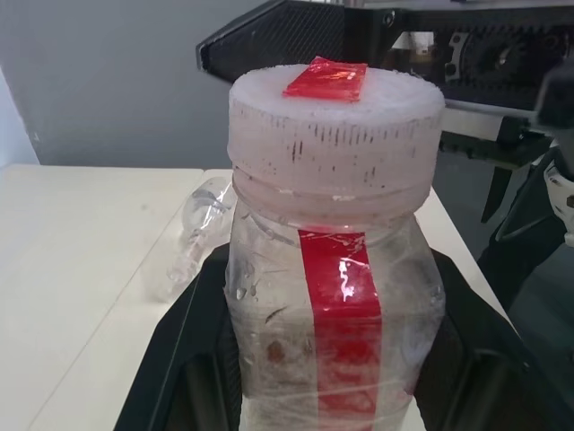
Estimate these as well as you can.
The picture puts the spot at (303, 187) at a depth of 5.7 centimeters.
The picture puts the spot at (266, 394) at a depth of 6.9 centimeters.
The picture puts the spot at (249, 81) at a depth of 6.8 centimeters.
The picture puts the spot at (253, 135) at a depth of 5.8 centimeters.
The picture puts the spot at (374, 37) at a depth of 11.5 centimeters.
